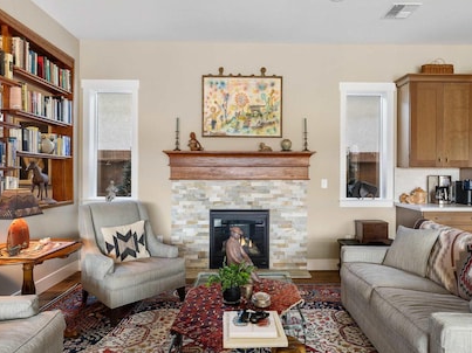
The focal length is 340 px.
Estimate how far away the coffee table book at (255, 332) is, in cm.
166.5
